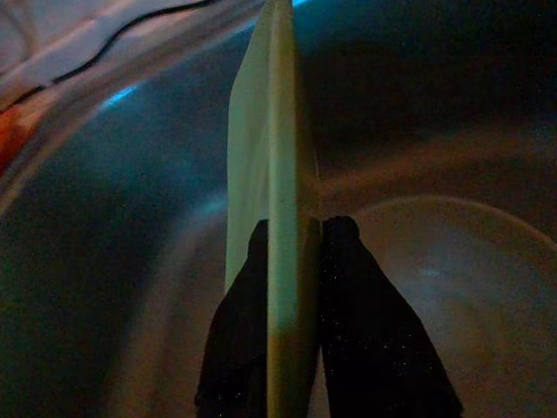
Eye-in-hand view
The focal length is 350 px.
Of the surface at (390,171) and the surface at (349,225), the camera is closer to the surface at (349,225).
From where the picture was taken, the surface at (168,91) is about twelve inches away.
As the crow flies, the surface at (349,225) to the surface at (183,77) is ten inches.
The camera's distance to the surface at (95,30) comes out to fourteen inches.
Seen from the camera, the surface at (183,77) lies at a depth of twelve inches.
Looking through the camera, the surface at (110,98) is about twelve inches away.
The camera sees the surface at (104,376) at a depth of eleven inches.
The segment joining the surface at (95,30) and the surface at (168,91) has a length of five inches.
